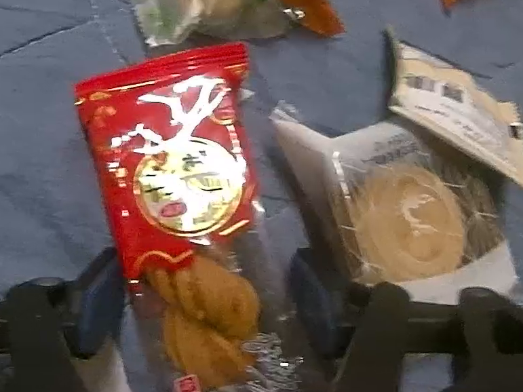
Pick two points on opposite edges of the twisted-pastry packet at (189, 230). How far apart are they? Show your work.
Real size ~ 4.2 cm
Opposite edges: (115, 243), (258, 219)
Size in pixels = sqrt((258 - 115)**2 + (243 - 219)**2) = 145 px
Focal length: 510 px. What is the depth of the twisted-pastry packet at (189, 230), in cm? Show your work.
Depth = focal length * real size / size in pixels = 510 * 4.2 / 145 = 14.8 cm
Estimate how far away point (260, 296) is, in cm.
14.4
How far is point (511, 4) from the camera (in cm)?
23.0
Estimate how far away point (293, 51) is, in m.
0.200
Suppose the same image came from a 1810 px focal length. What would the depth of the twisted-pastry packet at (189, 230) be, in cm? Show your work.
Depth = focal length * real size / size in pixels = 1810 * 4.2 / 145 = 52.4 cm
